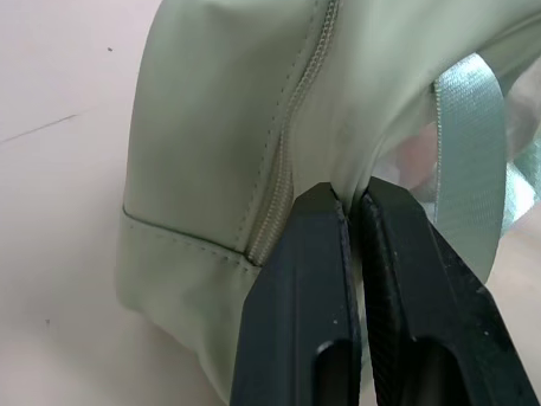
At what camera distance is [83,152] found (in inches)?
10.63

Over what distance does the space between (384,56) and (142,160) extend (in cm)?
7.6

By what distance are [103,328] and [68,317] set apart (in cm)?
1.5

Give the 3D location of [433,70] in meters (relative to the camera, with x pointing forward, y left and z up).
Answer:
(0.098, -0.036, 0.029)

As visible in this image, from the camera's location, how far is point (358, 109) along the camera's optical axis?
92 millimetres

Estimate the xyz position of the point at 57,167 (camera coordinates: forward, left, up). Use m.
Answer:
(0.258, 0.115, 0.020)

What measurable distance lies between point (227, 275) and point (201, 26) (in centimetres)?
6.8

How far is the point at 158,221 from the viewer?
0.141 m

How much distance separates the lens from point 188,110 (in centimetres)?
12.8

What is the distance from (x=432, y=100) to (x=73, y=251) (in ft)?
0.588

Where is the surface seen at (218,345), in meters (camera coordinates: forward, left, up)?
(0.144, 0.015, -0.043)

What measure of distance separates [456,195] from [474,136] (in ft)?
0.054

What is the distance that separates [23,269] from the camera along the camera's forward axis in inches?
8.20

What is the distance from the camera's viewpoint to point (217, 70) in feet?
0.403

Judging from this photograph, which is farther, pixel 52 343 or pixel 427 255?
pixel 52 343

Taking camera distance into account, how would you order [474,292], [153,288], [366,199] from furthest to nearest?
[153,288]
[366,199]
[474,292]

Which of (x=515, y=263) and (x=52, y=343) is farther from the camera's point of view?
(x=515, y=263)

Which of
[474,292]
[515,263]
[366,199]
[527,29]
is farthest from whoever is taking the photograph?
[515,263]

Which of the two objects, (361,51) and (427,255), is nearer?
(427,255)

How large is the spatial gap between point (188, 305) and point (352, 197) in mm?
76

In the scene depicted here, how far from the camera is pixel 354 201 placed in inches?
3.55

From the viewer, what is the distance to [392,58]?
9.6cm

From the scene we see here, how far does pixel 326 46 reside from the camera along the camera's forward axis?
10.6 centimetres
